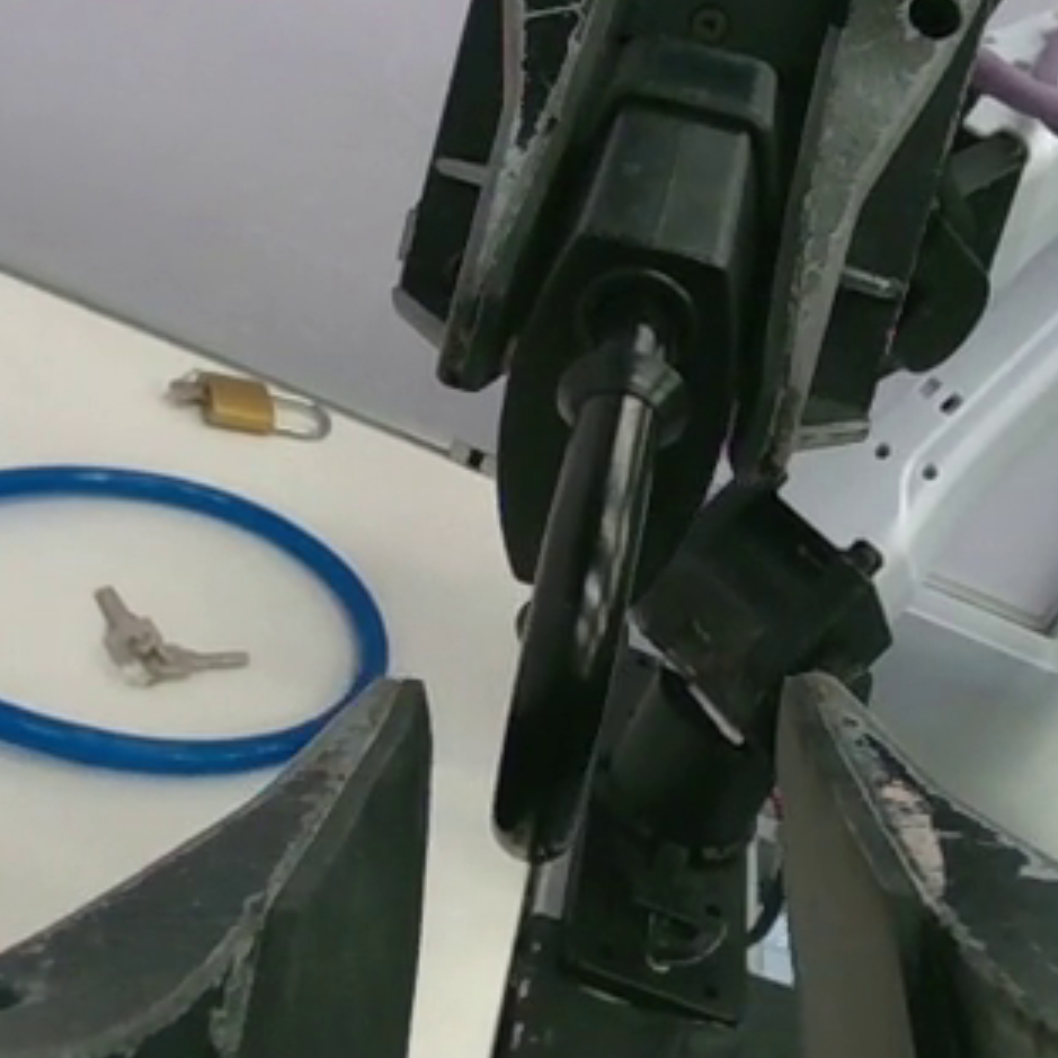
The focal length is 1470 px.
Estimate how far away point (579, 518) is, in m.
0.132
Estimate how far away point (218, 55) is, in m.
0.758
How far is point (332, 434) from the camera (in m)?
0.740
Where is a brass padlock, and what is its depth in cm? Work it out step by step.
Position in the image: (238, 400)
Edge pixels: (170, 389), (329, 421)
Span in the image = √((329 − 170)² + (421 − 389)²) = 162 px
True span ≈ 7.9 cm
Distance = focal length × true span / span in the image = 1470 × 7.9 / 162 = 71.7 cm
